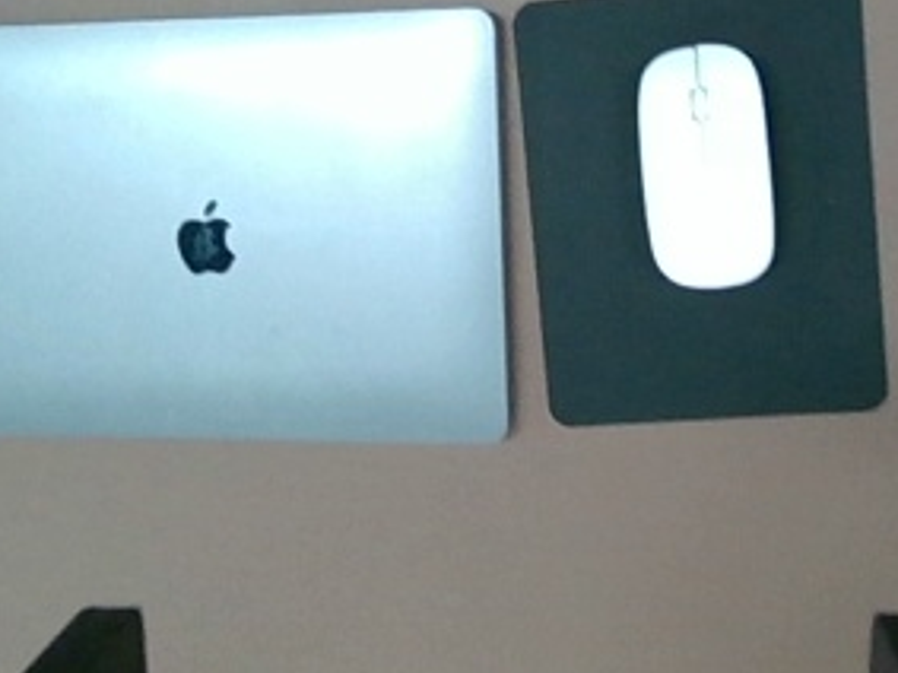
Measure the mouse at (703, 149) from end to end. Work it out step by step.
Real size ~ 11.6 cm
Edge pixels: (692, 45), (718, 291)
Apparent size = sqrt((718 - 692)**2 + (291 - 45)**2) = 247 px
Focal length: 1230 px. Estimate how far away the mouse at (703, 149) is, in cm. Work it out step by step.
Distance from the camera = focal length * real size / apparent size = 1230 * 11.6 / 247 = 57.8 cm
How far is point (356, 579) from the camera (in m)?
0.629
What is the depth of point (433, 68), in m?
0.590
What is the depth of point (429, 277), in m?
0.602
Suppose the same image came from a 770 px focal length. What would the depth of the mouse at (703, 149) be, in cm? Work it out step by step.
Distance from the camera = focal length * real size / apparent size = 770 * 11.6 / 247 = 36.2 cm
